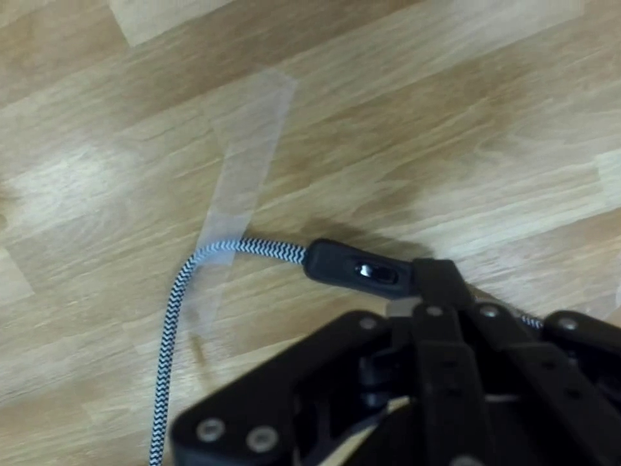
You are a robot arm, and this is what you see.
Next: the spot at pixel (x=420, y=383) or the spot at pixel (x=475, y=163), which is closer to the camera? the spot at pixel (x=420, y=383)
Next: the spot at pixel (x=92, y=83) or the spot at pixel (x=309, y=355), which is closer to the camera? the spot at pixel (x=309, y=355)
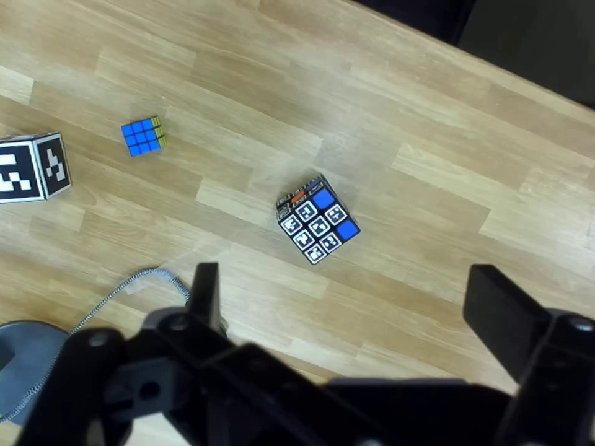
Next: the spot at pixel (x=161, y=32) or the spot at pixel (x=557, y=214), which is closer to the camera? the spot at pixel (x=161, y=32)
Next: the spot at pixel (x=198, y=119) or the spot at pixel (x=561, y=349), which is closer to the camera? the spot at pixel (x=561, y=349)
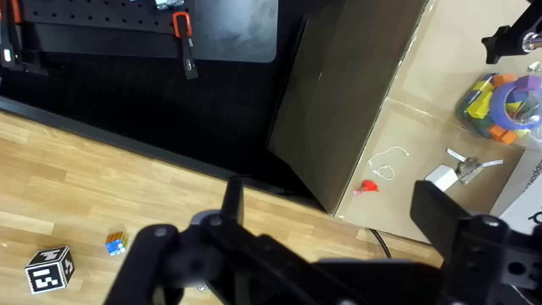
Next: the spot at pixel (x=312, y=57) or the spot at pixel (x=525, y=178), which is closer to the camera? the spot at pixel (x=525, y=178)
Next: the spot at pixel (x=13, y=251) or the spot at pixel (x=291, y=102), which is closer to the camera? the spot at pixel (x=13, y=251)
